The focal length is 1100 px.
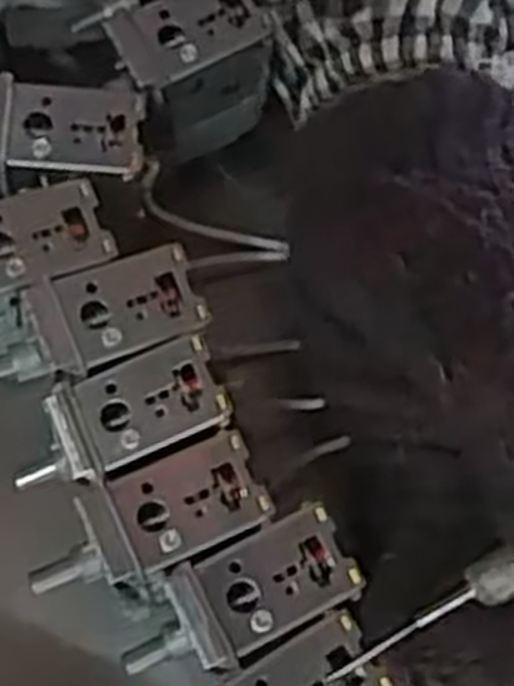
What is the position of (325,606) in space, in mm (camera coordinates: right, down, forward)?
(14, 56, 230)

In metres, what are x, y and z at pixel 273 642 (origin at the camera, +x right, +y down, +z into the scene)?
(0.003, 0.063, 0.228)

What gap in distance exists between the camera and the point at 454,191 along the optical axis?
0.229m

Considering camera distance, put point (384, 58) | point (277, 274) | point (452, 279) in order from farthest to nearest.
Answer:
point (277, 274), point (384, 58), point (452, 279)

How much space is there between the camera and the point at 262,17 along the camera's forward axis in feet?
0.912

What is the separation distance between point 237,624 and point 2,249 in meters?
0.099

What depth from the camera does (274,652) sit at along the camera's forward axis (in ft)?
0.741

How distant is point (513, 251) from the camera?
22.0 centimetres

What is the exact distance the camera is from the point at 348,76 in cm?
26.1

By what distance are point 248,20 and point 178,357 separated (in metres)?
0.091

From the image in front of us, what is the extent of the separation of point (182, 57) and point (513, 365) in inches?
4.64

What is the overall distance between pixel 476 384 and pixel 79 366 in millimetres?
87

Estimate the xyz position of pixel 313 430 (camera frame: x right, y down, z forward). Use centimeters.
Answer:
(1.5, 2.3, 29.1)

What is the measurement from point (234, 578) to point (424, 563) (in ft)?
0.133

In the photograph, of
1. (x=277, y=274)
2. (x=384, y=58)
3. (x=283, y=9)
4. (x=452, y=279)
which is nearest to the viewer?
(x=452, y=279)

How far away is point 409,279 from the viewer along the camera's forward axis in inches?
8.80

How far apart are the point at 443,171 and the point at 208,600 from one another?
104 mm

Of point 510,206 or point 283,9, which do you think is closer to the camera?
point 510,206

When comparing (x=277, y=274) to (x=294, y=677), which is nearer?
(x=294, y=677)

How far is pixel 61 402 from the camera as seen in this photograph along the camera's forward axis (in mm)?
245

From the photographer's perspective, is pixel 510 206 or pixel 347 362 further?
pixel 347 362

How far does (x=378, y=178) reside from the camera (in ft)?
0.773

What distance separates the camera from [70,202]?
0.260 m
